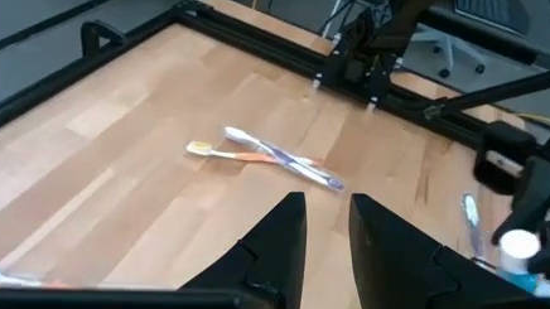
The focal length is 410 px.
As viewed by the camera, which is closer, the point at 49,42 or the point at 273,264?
the point at 273,264

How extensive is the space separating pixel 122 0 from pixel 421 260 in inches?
115.41

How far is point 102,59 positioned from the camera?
66.2 centimetres

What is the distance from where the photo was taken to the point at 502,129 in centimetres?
35.7

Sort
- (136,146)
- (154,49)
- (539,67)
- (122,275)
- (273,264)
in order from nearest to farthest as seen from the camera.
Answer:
(273,264) < (122,275) < (136,146) < (154,49) < (539,67)

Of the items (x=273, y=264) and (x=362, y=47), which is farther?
(x=362, y=47)

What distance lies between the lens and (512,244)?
0.284 m

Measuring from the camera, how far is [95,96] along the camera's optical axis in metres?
0.610

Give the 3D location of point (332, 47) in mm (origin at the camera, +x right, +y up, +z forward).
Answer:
(125, 232, 871)

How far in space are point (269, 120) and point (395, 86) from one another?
280mm

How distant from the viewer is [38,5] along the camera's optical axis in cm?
236.7

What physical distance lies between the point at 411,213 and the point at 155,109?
1.332 ft

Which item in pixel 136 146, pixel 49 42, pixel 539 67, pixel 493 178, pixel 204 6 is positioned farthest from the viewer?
pixel 49 42

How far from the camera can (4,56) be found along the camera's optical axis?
6.553 ft

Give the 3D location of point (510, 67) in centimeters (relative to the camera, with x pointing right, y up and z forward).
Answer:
(182.0, 67.3, 305.7)

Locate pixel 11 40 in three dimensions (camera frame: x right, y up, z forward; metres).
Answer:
(-1.331, 0.576, 2.069)

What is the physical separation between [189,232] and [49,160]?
0.200 m

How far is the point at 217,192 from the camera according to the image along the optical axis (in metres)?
0.531

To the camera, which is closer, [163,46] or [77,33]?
[163,46]

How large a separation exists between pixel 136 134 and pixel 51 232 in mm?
178

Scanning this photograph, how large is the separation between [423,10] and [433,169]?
25.1 centimetres

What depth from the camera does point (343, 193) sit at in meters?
0.576

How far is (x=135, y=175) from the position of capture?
521mm
